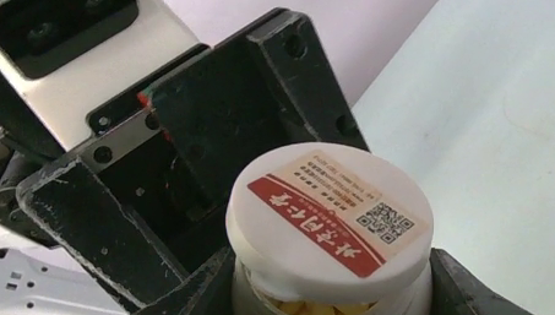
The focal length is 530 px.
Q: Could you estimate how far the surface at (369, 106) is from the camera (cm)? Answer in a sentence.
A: The range from the camera to the surface at (369, 106) is 75.7 cm.
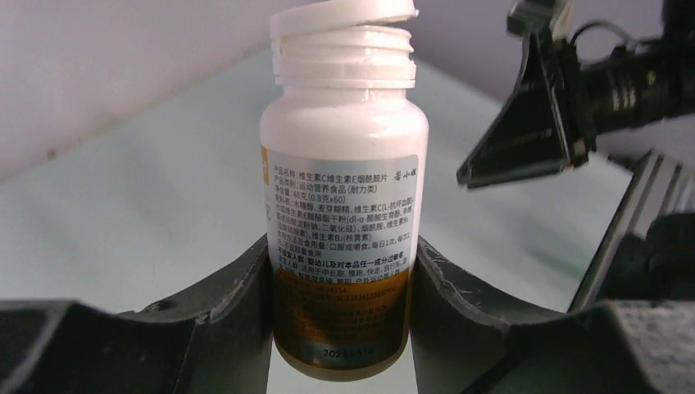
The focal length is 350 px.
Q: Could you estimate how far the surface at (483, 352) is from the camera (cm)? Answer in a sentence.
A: The range from the camera to the surface at (483, 352) is 6.4 cm.
